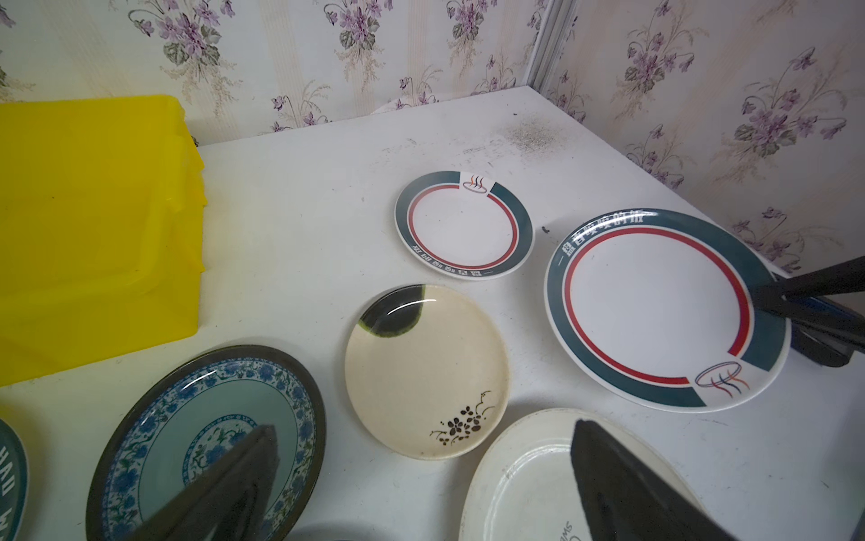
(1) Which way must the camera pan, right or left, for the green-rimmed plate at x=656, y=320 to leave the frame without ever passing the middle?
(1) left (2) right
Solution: 1
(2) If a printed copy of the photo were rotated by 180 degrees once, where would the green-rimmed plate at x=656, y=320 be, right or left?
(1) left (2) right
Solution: 1
